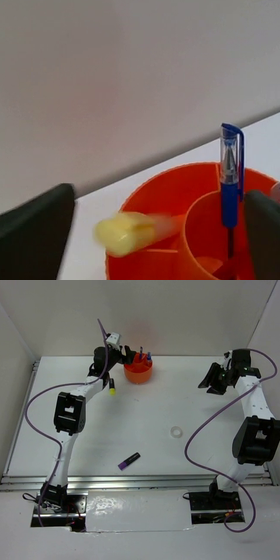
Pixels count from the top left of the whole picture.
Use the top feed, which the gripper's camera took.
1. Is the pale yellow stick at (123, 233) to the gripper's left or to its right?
Left
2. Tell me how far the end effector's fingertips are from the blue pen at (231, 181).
Approx. 6.2 centimetres
